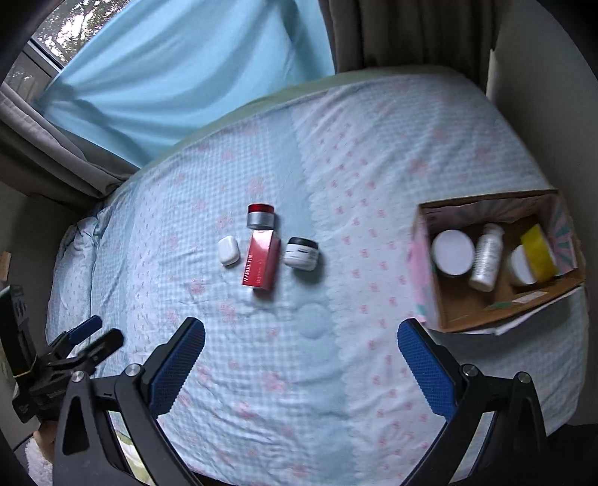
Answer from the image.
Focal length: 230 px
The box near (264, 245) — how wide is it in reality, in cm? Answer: 5.5
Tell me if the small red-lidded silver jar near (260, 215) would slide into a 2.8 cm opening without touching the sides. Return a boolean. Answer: False
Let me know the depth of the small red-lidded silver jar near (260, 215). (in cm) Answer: 41.9
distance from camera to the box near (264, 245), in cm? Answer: 40.5
